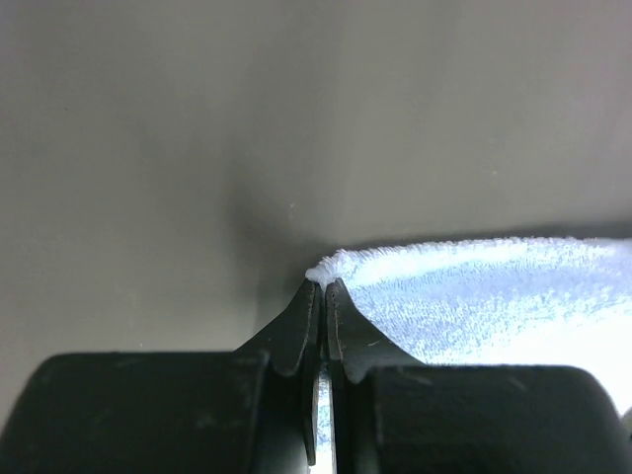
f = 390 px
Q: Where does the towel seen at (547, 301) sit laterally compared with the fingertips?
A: 11.3 cm to the right.
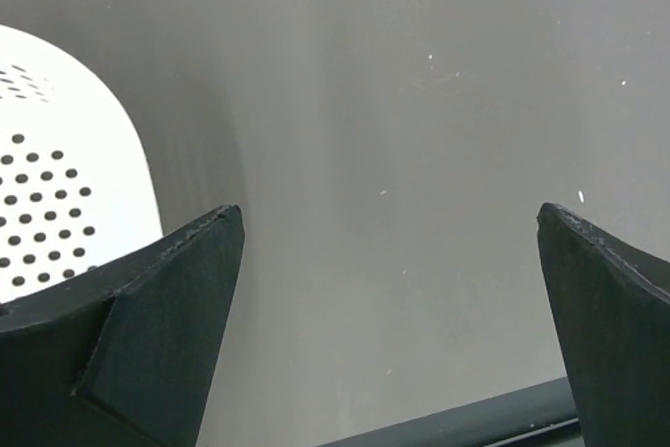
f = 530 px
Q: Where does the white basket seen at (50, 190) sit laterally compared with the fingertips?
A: 18.2 cm to the left.
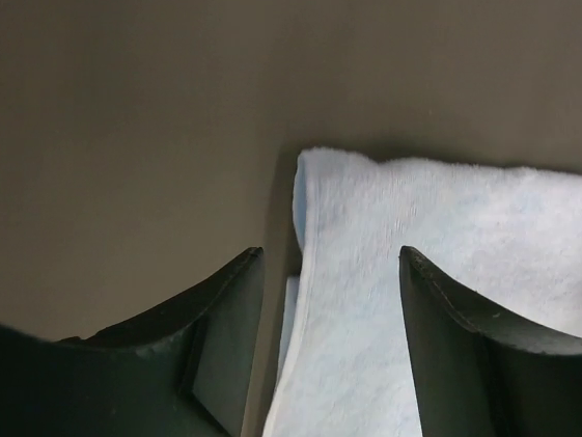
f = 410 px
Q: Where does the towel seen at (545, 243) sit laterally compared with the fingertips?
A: 17.6 cm to the right.
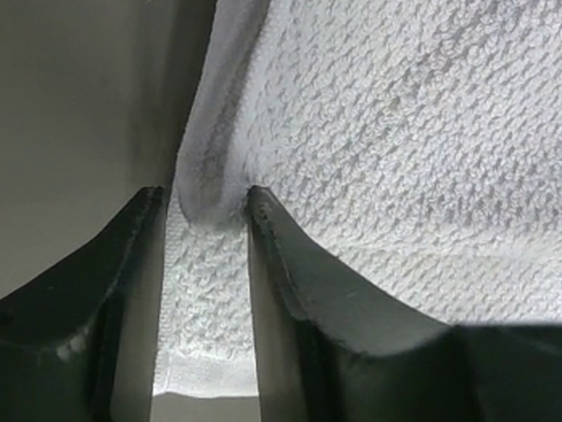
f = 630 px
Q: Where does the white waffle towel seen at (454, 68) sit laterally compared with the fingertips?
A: 6.0 cm to the right.
